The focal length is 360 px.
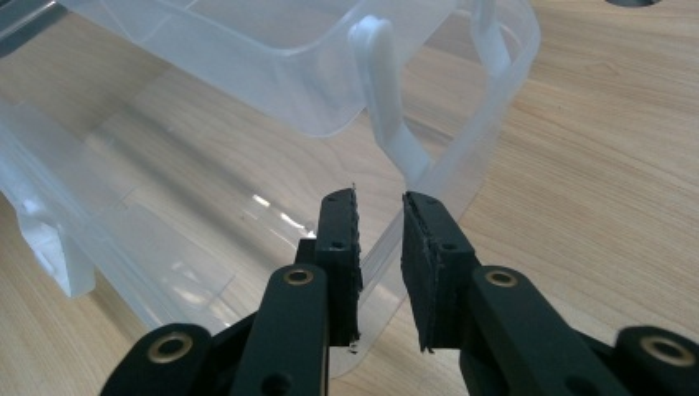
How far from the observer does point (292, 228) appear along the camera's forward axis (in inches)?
9.14

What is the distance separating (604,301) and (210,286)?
8.63 inches

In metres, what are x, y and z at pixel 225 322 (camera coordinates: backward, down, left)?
(-0.208, 0.073, 0.072)

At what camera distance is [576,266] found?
0.624ft

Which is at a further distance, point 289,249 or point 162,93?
point 162,93

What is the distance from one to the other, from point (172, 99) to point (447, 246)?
32.0 centimetres

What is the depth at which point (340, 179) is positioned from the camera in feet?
0.804

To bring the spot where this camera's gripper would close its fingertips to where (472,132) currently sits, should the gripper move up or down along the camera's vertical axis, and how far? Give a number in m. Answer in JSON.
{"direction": "up", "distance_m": 0.029}

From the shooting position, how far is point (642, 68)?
9.74 inches

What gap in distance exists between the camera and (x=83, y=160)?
0.983 ft

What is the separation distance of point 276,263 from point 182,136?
150 mm

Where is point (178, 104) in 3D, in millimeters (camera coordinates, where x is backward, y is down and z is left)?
(-317, -82, 151)

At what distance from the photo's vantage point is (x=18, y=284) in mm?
248

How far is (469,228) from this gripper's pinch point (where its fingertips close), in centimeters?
11.8

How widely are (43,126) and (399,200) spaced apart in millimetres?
345

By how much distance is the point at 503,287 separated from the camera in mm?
67

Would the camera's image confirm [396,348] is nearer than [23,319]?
Yes

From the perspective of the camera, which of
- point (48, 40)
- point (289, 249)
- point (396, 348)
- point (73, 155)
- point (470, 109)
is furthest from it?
point (48, 40)

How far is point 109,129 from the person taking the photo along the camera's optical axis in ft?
1.037

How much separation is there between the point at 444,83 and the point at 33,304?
0.327m

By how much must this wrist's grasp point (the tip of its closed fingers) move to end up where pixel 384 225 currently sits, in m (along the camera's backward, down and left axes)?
(-0.110, 0.010, -0.013)

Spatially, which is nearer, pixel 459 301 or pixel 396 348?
pixel 459 301

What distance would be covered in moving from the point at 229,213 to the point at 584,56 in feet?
0.921

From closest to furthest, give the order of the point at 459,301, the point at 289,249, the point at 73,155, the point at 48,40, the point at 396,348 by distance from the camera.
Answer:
the point at 459,301, the point at 396,348, the point at 289,249, the point at 73,155, the point at 48,40

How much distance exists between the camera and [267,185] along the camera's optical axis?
0.253m

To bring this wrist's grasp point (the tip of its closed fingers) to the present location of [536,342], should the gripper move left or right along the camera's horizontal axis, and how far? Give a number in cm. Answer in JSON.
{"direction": "right", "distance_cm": 1.9}

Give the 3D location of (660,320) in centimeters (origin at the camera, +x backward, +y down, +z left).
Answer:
(-17.1, 5.9, -15.0)
